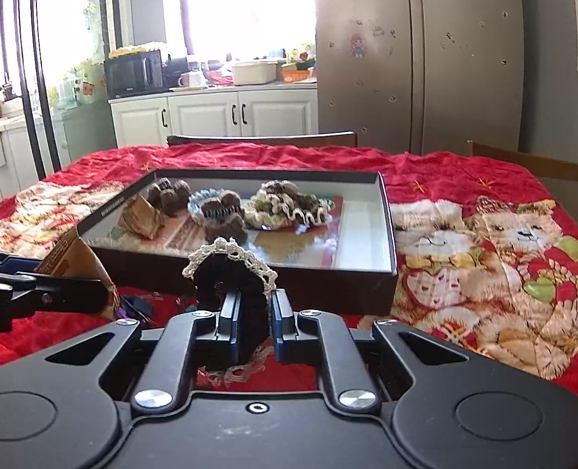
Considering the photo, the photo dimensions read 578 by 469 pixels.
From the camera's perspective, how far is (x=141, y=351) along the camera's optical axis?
7.9 cm

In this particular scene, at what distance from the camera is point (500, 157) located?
64.8cm

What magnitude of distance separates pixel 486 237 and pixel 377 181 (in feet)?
0.503

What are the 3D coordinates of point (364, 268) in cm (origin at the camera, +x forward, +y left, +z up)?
(31.0, -6.9, -3.1)

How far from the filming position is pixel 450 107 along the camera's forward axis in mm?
1259

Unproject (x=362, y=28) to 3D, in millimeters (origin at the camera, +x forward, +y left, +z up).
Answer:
(1185, -308, 808)

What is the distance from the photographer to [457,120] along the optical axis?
4.183 feet

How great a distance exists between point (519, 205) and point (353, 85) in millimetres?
1069

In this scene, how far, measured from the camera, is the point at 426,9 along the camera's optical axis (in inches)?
42.85

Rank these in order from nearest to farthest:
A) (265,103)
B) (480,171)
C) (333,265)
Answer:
(333,265)
(480,171)
(265,103)

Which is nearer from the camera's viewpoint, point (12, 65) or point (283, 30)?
point (283, 30)

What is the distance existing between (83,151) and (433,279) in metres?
2.302

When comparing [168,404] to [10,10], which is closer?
[168,404]

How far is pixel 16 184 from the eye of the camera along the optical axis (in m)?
2.213

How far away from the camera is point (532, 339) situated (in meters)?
0.215

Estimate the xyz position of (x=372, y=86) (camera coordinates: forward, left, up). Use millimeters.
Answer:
(1293, -348, 592)

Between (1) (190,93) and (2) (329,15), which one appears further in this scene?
(1) (190,93)

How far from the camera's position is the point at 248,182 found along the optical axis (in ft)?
1.507

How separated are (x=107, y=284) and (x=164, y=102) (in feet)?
6.484

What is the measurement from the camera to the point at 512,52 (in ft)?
3.550

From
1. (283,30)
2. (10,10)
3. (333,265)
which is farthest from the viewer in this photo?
(10,10)

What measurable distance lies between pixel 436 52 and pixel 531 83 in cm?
48.7

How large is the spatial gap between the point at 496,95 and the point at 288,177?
1.251 meters
